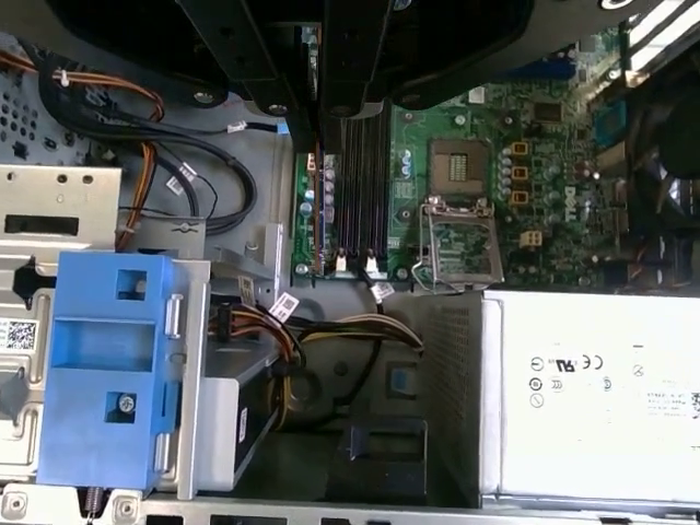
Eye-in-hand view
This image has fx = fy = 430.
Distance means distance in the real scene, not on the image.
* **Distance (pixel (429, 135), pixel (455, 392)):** 196 millimeters
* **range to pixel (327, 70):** 94 millimeters
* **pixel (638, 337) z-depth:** 166 millimeters
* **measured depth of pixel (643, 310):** 167 millimeters
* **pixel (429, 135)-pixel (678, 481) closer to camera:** pixel (678, 481)
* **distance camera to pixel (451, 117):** 324 millimeters
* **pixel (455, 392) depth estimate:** 202 millimeters
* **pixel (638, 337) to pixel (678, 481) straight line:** 55 millimeters
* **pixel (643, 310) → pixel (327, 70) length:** 153 millimeters
